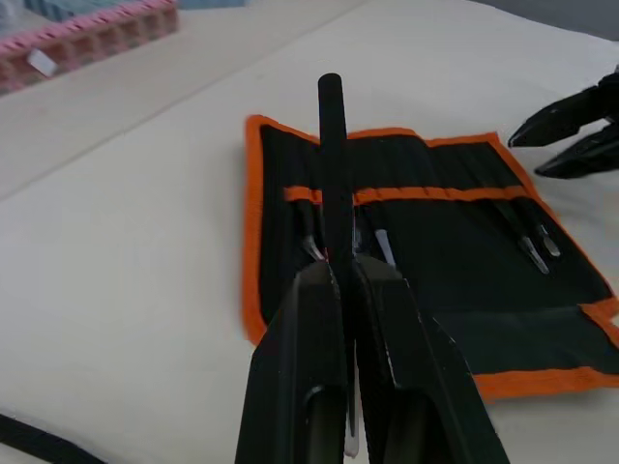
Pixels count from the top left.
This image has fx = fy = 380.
- What distance is there between point (335, 153) and point (244, 139) in centimeters? Format: JSON
- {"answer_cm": 16.2}
- What distance is there between point (599, 213) and point (164, 437) in centimeters? Format: JSON
- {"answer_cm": 28.5}
- What distance is there between point (209, 207) and point (591, 399) in centimeters? Format: JSON
- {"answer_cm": 20.5}
- Can you tell if point (599, 213) is more than 10 cm away from the camera? Format: JSON
- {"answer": true}
- Is it more than 60 cm from the camera to point (244, 139)? Format: JSON
- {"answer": false}
- Could you estimate how far point (164, 437) is from the camera in centimeters? Format: JSON
- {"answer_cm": 13.7}
